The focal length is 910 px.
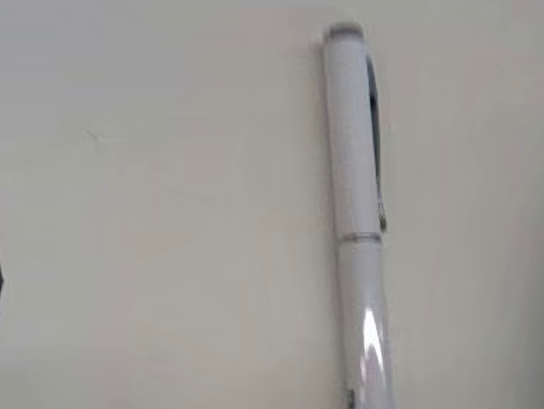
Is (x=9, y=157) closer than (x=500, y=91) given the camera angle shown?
Yes

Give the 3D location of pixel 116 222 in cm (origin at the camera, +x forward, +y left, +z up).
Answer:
(18.6, 3.2, -0.4)

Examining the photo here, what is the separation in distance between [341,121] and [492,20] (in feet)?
0.158

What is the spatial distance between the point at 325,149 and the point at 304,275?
2.9 cm

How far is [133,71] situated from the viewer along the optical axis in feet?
0.645

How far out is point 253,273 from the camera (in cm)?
18.9

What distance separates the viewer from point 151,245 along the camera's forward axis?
0.611 ft

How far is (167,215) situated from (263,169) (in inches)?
0.91

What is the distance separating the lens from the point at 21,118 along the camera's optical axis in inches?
7.43

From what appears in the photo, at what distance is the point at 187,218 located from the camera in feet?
0.622

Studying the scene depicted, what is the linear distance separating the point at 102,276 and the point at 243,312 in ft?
0.097

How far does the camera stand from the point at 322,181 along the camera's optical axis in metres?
0.198

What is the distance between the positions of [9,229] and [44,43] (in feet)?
0.135

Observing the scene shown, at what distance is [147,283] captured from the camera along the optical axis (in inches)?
7.24

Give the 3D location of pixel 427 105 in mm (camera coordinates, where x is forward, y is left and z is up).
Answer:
(209, -35, 22)

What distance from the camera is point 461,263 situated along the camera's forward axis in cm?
19.9

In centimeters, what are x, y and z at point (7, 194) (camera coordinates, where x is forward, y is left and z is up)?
(18.3, 5.3, 0.2)

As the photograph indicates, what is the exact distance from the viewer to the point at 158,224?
188 mm

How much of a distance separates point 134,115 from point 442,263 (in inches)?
2.87

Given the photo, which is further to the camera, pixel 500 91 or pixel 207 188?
pixel 500 91
